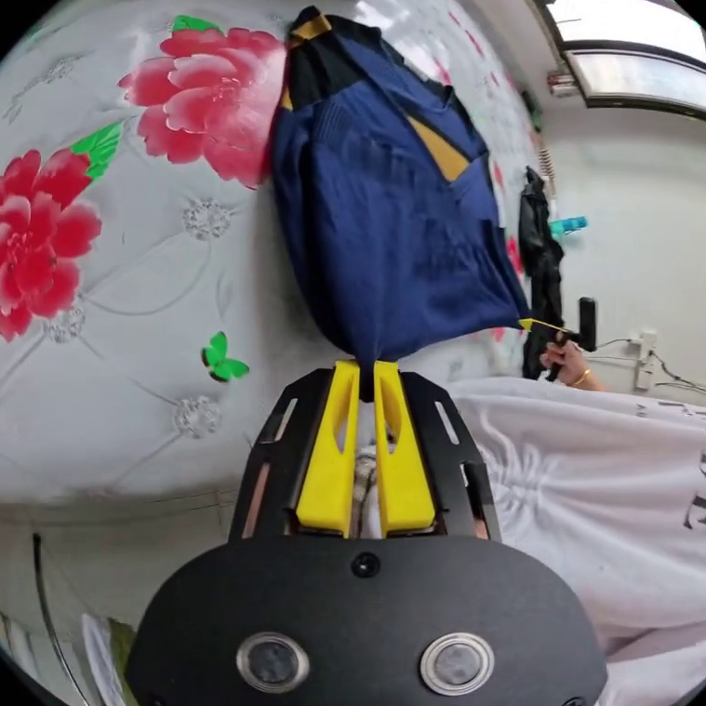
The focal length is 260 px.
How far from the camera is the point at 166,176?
0.386 ft

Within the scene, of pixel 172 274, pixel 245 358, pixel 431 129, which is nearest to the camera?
pixel 172 274

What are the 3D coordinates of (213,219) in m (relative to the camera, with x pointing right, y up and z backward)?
(-0.091, 0.086, -0.144)

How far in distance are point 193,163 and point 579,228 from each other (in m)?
1.61

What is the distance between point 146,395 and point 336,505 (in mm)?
136

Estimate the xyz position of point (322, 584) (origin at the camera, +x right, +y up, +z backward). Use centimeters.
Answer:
(-0.7, -4.7, -4.1)

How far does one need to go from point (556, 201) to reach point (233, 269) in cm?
178.3

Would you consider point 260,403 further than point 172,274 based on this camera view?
Yes

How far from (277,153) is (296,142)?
17 mm

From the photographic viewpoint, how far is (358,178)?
0.710ft

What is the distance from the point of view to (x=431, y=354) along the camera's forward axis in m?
0.32

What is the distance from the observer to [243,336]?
0.17m

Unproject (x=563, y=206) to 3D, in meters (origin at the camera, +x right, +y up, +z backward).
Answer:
(1.201, 0.875, -1.075)

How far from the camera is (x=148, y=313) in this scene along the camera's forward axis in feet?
0.41

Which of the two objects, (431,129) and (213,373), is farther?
(431,129)

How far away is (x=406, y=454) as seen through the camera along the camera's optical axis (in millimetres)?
76

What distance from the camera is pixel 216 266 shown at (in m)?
0.15

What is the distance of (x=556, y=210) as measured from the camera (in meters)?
1.11

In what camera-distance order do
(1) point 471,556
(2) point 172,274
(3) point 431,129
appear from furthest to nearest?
(3) point 431,129, (2) point 172,274, (1) point 471,556

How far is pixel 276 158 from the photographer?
0.16 m

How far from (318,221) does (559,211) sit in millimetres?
1700

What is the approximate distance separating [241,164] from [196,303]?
0.10 metres
